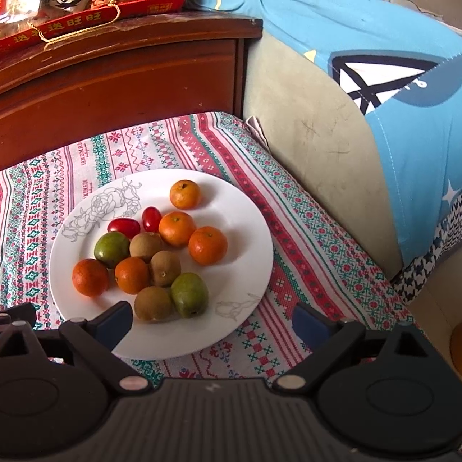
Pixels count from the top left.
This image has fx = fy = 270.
Query: Is the orange at (208, 244) less than 54 millimeters in width? Answer yes or no.
Result: yes
Query: The gripper's maximum opening is 55 millimeters. Is the green fruit at (188, 289) narrow enough to go between the fingers? Answer yes or no.
Result: yes
Query: Locate the red cherry tomato at (128, 226) first; is the white plate at (236, 283) on its left or right side in the image?
Result: right
Query: If the robot picked up the red cherry tomato at (128, 226), would it need to carry it left or right to reach the orange at (208, 244)?
Result: right
